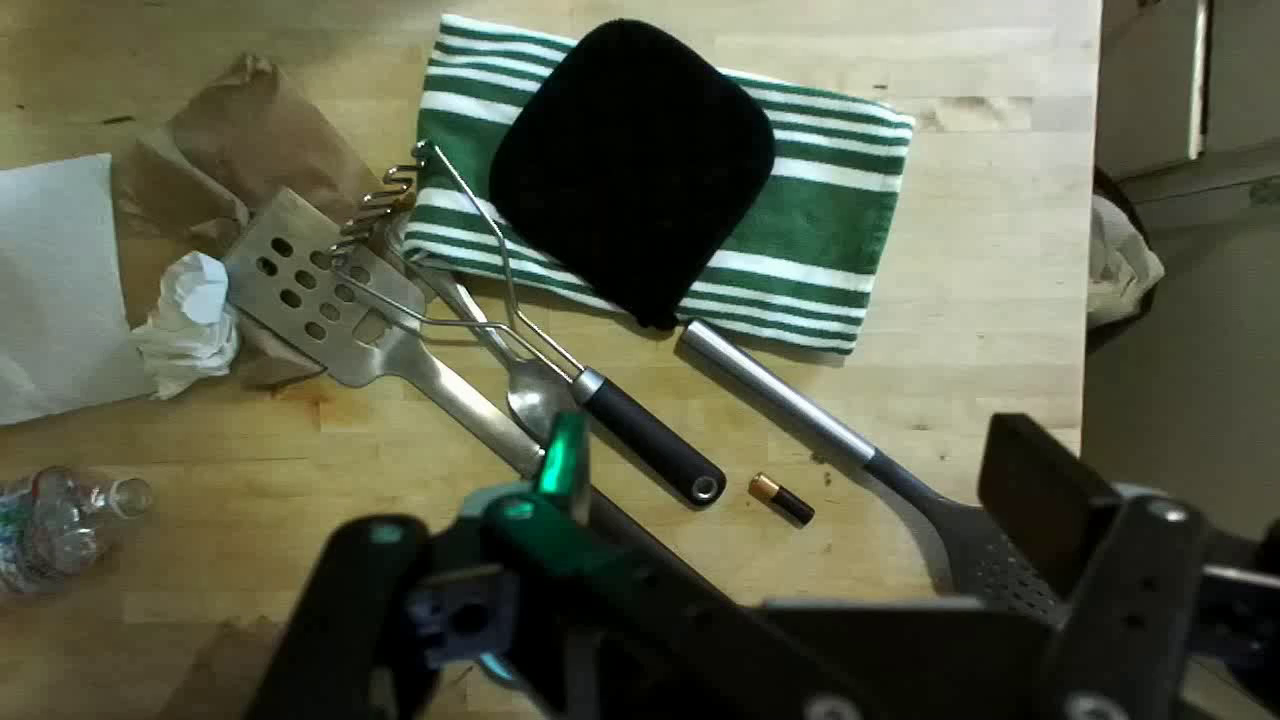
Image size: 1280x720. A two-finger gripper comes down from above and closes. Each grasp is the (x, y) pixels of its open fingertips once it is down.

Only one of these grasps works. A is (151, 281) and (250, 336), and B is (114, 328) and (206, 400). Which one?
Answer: A

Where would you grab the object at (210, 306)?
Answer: [[151, 293], [244, 356]]

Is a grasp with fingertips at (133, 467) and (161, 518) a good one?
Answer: Yes

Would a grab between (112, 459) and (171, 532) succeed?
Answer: Yes

